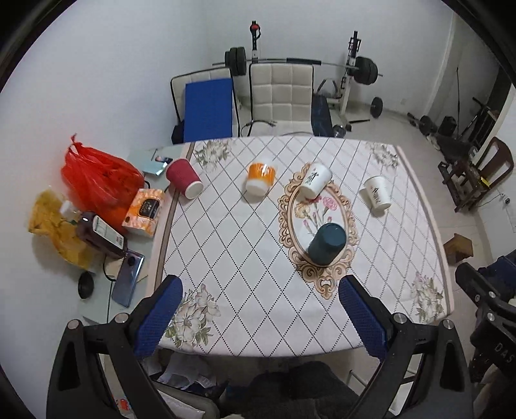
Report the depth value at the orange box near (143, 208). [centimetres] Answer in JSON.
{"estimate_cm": 47.8}
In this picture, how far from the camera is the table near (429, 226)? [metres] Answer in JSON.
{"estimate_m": 0.464}
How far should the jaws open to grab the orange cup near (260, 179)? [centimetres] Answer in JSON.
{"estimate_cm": 7.2}
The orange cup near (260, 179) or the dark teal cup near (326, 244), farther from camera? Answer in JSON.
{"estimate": "orange cup"}
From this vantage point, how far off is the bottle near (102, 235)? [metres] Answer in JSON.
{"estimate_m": 0.371}
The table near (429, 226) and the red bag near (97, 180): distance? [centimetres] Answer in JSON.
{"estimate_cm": 100.6}
